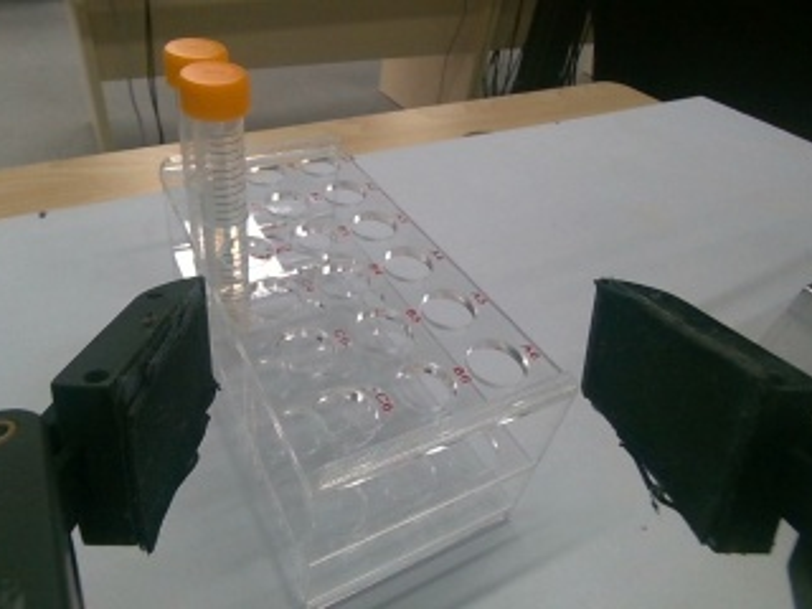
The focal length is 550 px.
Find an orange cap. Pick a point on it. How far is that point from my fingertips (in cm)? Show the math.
Where the fingertips would meet: pixel (390, 313), depth ≈ 11.2 cm
Orange cap: pixel (214, 82), depth ≈ 16.0 cm
Ahead = object depth - fingertip depth = 16.0 - 11.2 = 4.8 cm
Right of the fingertips ≈ -4.7 cm
Down from the fingertips ≈ -6.7 cm
Straight-line distance = √(ahead² + right² + down²) = √(4.8² + (-4.7)² + (-6.7)²) = 9.5 cm
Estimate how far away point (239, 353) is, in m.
0.150
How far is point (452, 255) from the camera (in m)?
0.311
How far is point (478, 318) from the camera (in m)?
0.168
